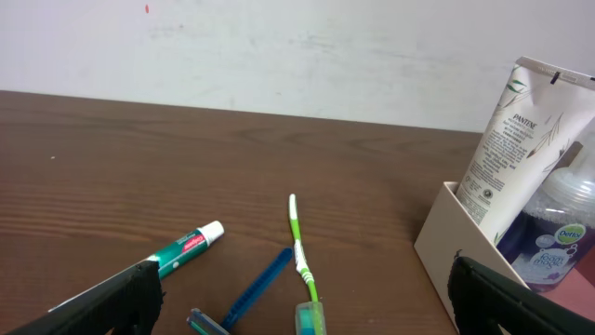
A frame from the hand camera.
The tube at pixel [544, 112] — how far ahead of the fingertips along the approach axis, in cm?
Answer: 14.2 centimeters
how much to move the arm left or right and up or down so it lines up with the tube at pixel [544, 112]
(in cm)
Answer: 17.7 centimeters right, 1.4 centimeters up
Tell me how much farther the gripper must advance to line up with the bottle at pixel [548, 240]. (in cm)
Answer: 14.0 centimeters
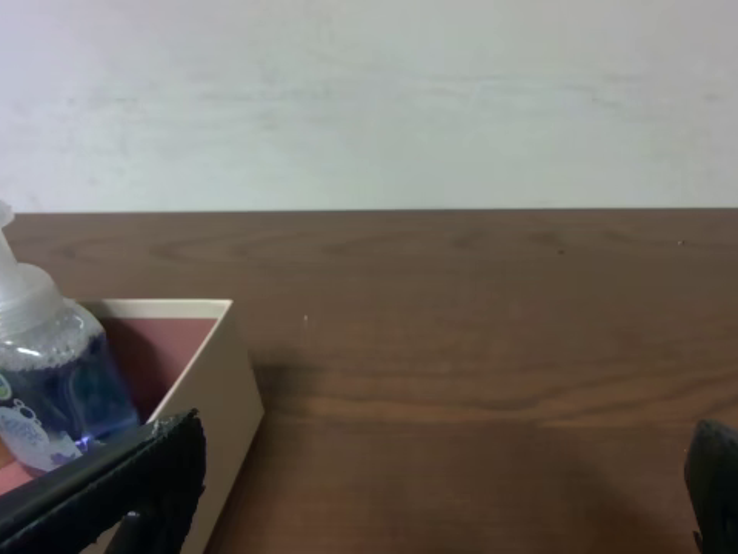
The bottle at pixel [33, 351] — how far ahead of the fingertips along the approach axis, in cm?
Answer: 12.4 centimeters
